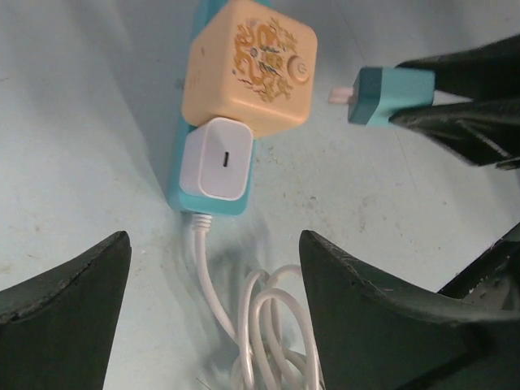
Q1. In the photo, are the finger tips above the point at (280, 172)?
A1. No.

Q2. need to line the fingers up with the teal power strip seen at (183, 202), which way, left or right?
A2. Left.

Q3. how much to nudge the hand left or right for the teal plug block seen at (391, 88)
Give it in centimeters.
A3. 10.8 cm to the right.

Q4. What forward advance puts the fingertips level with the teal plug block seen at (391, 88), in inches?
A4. 4.1 in.

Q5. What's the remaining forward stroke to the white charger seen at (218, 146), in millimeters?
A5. 55 mm.

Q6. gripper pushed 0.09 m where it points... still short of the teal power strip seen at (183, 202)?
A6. No.

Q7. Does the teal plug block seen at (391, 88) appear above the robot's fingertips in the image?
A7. Yes.

